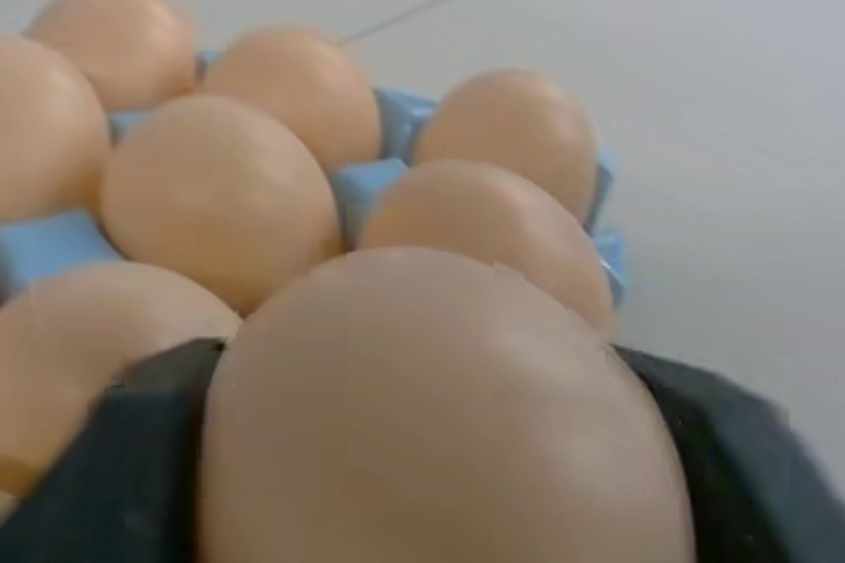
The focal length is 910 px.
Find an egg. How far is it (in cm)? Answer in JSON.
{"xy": [446, 545], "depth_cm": 6.4}
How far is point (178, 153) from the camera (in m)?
0.167
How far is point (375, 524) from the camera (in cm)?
6.6
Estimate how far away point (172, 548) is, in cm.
6.8
